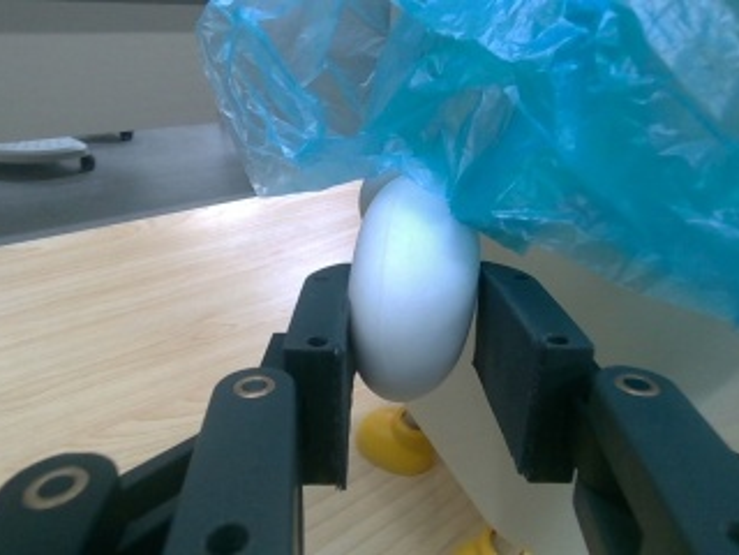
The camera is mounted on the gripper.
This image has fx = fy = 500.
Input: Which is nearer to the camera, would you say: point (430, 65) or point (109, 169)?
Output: Point (430, 65)
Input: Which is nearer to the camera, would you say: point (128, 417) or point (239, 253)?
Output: Point (128, 417)
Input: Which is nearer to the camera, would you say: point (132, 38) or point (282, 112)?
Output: Point (282, 112)
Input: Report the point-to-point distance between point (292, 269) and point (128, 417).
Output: 18.6 cm
